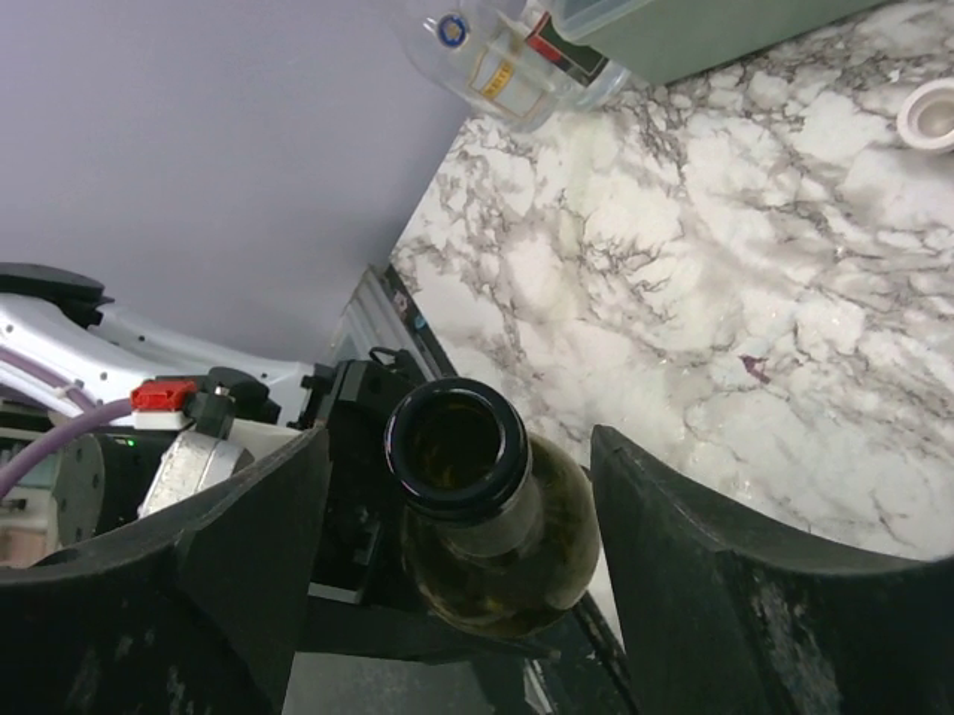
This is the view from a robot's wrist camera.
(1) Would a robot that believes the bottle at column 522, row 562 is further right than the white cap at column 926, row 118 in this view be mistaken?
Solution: Yes
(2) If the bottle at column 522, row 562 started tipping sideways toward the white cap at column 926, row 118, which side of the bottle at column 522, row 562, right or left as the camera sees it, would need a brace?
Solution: Right
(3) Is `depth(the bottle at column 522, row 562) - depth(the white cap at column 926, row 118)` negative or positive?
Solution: Negative
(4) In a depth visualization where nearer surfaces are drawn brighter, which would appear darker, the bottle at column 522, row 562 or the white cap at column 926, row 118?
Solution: The white cap
